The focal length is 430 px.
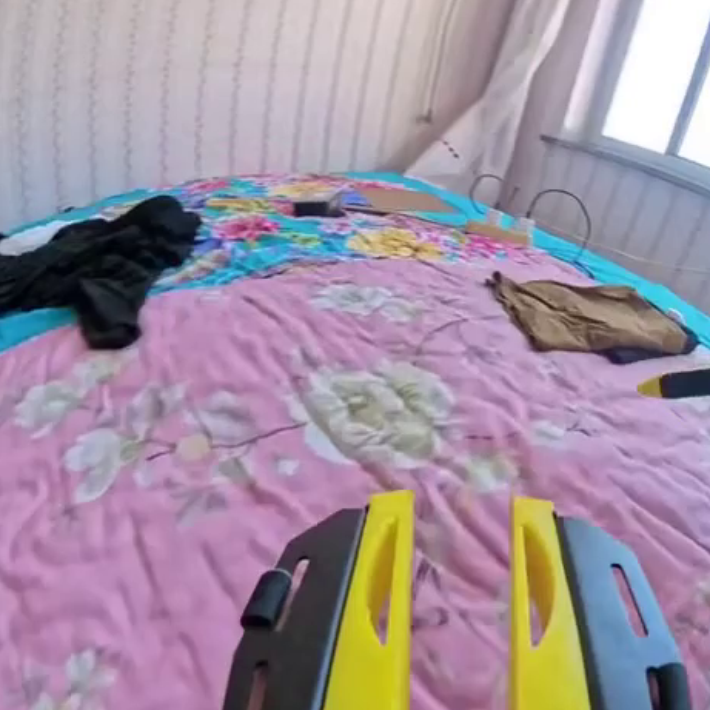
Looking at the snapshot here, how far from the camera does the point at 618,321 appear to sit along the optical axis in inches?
27.01

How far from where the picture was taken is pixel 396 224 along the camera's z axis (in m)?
1.129

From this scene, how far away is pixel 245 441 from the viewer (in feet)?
1.318

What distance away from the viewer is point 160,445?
1.287 ft

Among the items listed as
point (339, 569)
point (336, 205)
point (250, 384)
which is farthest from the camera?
point (336, 205)

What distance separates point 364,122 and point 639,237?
1.242 m

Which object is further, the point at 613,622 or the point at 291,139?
the point at 291,139

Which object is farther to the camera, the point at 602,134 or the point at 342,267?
the point at 602,134

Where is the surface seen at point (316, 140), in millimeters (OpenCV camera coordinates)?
(-196, -903, 1802)

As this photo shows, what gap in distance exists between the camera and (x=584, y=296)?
2.506 feet

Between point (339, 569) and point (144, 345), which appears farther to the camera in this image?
point (144, 345)

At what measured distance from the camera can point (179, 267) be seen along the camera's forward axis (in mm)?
809

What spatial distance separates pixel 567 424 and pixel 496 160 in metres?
1.859

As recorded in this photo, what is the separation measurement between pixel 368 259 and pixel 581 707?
85.3 cm

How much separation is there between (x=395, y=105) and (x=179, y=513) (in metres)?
1.986

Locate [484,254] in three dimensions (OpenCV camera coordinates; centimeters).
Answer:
(29.0, -24.5, 100.5)

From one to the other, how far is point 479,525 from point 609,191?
6.025 ft

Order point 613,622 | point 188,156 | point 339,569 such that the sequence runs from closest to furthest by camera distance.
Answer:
1. point 613,622
2. point 339,569
3. point 188,156

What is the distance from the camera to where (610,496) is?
13.40 inches

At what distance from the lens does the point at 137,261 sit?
0.782m

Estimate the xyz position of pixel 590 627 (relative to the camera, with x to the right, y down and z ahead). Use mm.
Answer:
(42, 49, 60)

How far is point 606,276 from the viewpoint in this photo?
97.3 cm

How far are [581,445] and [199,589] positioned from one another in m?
0.380
